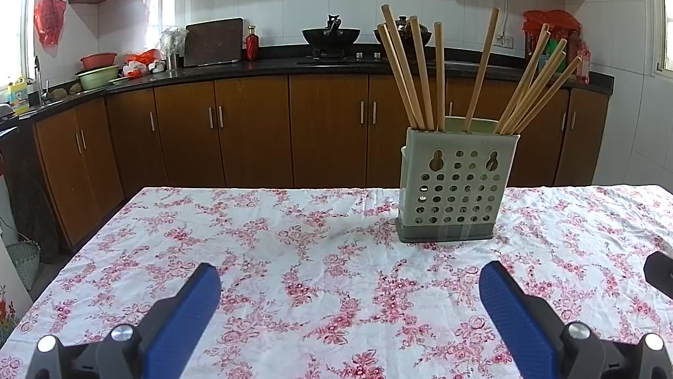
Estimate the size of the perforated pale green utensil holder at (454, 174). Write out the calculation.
Actual span ≈ 15.1 cm
Edge pixels: (452, 240), (462, 117)
Span in pixels = √((462 - 452)² + (240 - 117)²) = 123 px
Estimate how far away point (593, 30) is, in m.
1.440
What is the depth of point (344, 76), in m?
1.383
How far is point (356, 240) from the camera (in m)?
0.376
